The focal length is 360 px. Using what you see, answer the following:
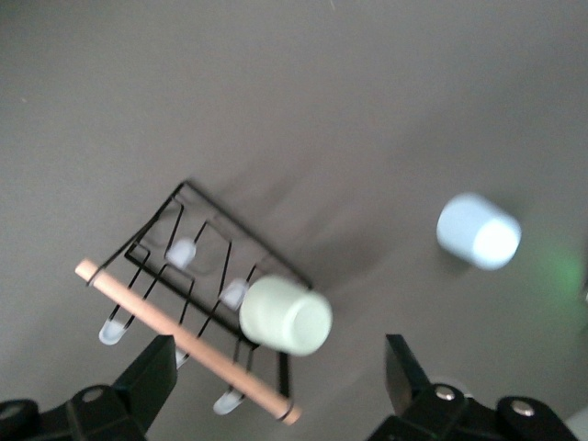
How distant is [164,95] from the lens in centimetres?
42.1

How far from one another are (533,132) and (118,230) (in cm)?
56.4

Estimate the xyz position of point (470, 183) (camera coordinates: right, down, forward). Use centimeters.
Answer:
(23.9, -5.3, 48.4)

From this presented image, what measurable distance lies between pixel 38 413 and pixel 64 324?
1.554 feet

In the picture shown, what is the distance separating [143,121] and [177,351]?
273 mm

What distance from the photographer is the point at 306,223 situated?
481mm

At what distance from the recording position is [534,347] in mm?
573

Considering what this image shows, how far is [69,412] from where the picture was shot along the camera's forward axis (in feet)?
0.32

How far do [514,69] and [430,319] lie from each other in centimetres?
36.2

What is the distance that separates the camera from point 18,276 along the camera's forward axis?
0.47m

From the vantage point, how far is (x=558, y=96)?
0.46m

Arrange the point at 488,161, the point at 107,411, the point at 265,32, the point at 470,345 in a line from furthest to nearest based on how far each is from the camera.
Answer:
the point at 470,345 → the point at 488,161 → the point at 265,32 → the point at 107,411

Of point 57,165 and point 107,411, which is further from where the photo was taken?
point 57,165

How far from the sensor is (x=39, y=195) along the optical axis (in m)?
0.44

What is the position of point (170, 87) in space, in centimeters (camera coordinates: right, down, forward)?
(-14.9, -15.9, 41.9)

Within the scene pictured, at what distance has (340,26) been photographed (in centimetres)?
41.5

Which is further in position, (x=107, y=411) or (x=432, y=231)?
(x=432, y=231)

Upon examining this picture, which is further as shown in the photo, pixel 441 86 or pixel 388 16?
pixel 441 86

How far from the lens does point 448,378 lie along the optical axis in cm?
57.5

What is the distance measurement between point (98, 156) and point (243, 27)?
0.769 ft

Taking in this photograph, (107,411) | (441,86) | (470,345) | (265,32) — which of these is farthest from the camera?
(470,345)

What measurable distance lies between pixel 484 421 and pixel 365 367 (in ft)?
1.61

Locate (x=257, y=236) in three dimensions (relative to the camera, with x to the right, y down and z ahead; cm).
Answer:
(-5.2, 2.0, 48.0)
